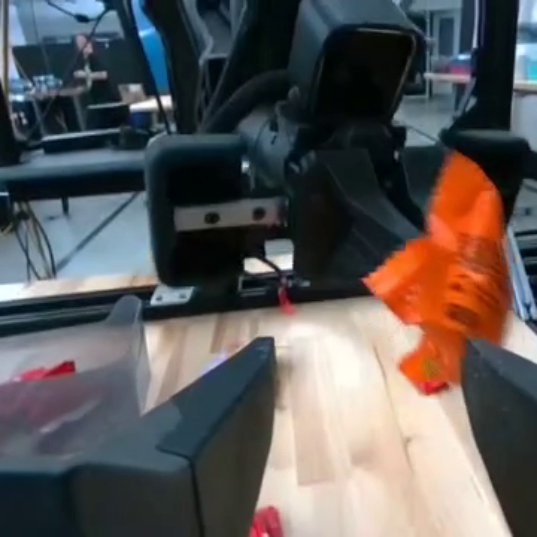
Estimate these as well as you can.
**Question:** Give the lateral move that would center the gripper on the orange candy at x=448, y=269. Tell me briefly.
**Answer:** About 2.7 cm to the right.

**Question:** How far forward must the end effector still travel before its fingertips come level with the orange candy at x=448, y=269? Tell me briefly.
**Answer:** Roughly 4.1 cm.

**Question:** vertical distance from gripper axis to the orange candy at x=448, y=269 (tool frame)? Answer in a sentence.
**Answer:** That's 0.7 cm up, gripper frame.

